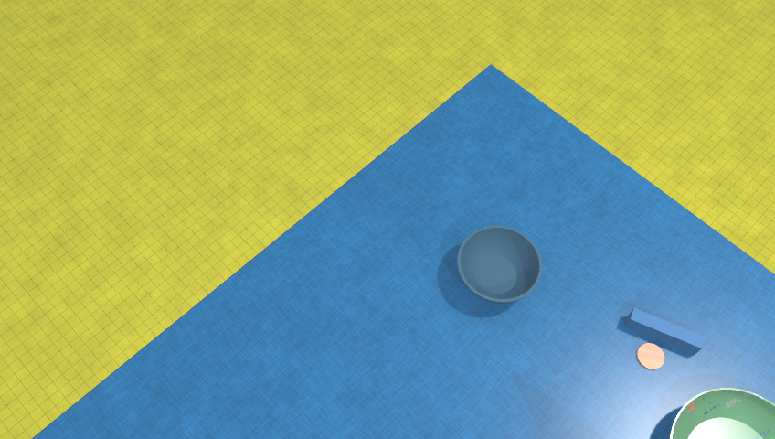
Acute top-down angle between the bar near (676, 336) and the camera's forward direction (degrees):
66 deg
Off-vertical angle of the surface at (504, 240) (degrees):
28 deg
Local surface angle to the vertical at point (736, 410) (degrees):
51 deg
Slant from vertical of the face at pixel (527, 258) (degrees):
29 deg
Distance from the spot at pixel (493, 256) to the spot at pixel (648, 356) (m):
0.17 meters
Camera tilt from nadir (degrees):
29 deg
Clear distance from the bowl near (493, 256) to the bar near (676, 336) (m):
0.09 meters
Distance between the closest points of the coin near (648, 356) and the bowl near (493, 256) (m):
0.11 meters
